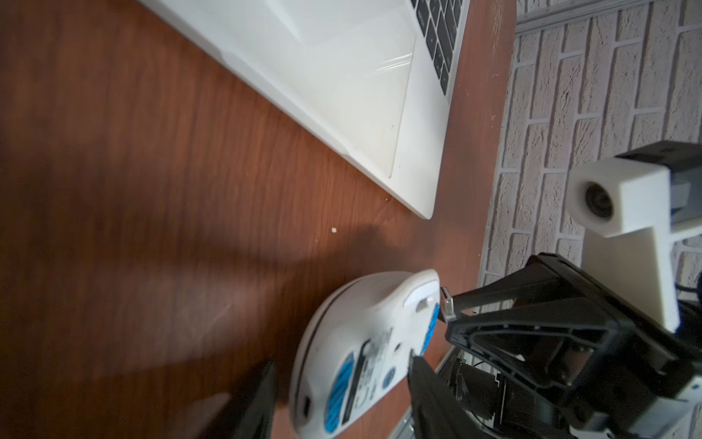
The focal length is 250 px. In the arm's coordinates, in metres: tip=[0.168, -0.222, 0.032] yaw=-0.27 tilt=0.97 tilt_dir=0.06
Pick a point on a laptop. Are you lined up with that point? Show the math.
Laptop: at (354, 64)
Going straight down, the gripper lands at: (345, 365)
Offset right in the picture ≈ 0.026 m
Offset up in the picture ≈ 0.109 m
Picture right, in the arm's axes = (cos(yaw), sin(yaw)) = (cos(-0.27), sin(-0.27)) = (0.964, -0.267)
Picture up, in the arm's axes = (-sin(yaw), cos(yaw)) = (0.267, 0.964)
Move = offset right × picture right + offset up × picture up = 0.026 × (0.964, -0.267) + 0.109 × (0.267, 0.964) = (0.054, 0.098) m
Goal = tip + move = (0.168, -0.222) + (0.054, 0.098) = (0.222, -0.124) m
Distance to move = √(0.054² + 0.098²) = 0.112 m
Lined up (within 0.02 m)? 0.112 ≥ 0.02, so no
